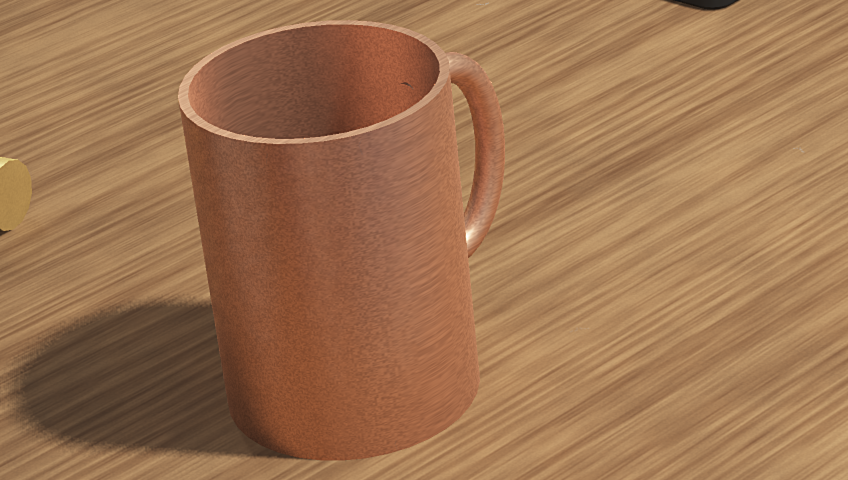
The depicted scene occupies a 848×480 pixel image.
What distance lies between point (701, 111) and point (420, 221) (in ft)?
0.78

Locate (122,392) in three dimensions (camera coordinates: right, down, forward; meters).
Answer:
(-0.099, 0.050, 0.783)

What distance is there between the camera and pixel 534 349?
782 millimetres

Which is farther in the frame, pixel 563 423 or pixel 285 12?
pixel 285 12

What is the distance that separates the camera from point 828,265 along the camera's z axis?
2.659 ft

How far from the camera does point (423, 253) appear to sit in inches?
28.12

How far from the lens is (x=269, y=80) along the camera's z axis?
756 mm

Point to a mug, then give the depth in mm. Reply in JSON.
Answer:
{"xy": [341, 231], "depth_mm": 697}

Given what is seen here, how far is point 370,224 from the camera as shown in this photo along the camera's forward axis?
69.9cm

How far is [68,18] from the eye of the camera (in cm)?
104.8

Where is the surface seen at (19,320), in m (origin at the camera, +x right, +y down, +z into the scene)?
(-0.141, 0.028, 0.829)

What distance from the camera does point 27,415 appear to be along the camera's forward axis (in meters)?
0.78

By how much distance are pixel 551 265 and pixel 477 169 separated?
5.7 centimetres

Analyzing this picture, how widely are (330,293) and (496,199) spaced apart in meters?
0.10

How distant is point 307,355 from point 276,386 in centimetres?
1.8

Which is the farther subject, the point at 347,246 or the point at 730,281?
the point at 730,281

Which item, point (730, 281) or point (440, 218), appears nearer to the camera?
point (440, 218)

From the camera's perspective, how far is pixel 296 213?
694mm
